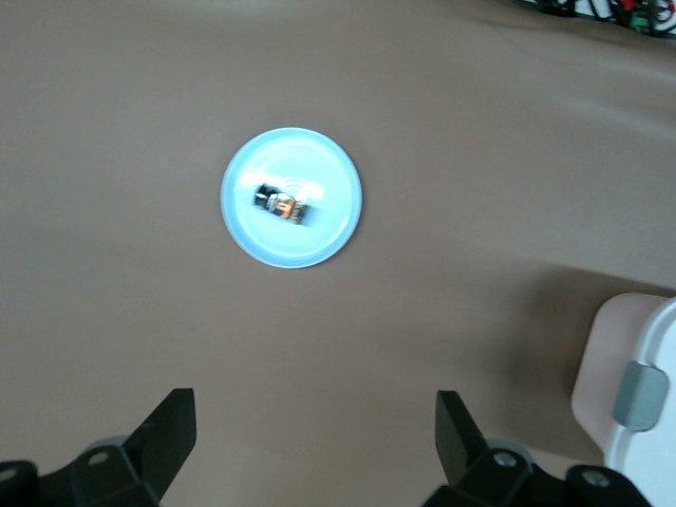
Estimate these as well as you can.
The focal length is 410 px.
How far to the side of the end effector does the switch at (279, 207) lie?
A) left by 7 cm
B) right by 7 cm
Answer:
A) left by 7 cm
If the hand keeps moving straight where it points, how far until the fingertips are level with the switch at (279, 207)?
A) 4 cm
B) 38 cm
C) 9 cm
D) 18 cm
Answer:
B) 38 cm
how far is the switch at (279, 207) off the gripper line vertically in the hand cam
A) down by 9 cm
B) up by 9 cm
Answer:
B) up by 9 cm
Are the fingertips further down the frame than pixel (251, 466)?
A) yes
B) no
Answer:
B) no
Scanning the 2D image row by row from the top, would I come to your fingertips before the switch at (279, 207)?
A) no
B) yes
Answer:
A) no
